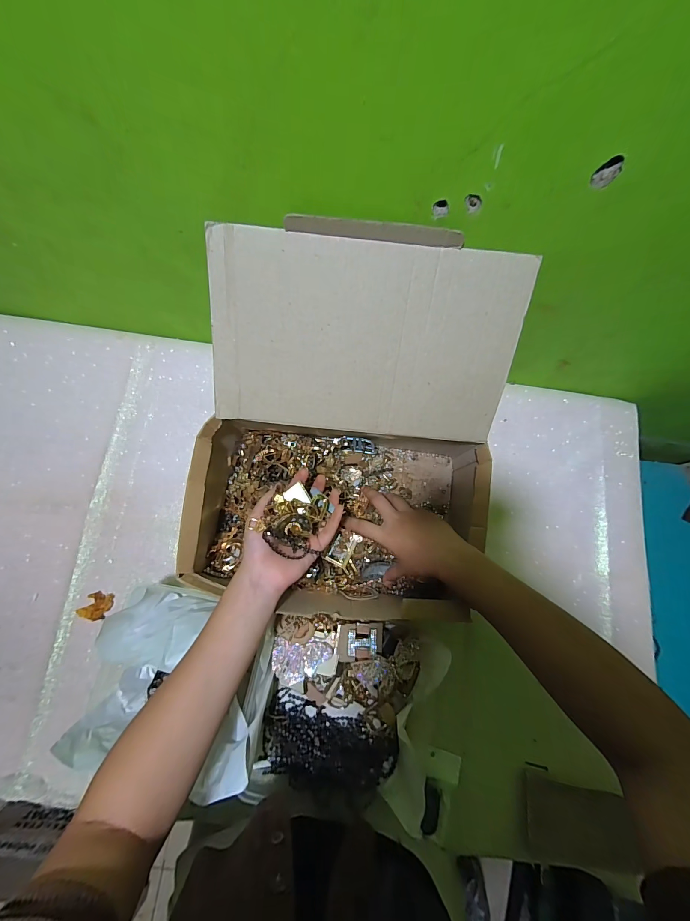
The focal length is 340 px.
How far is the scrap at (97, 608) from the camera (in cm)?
44.9
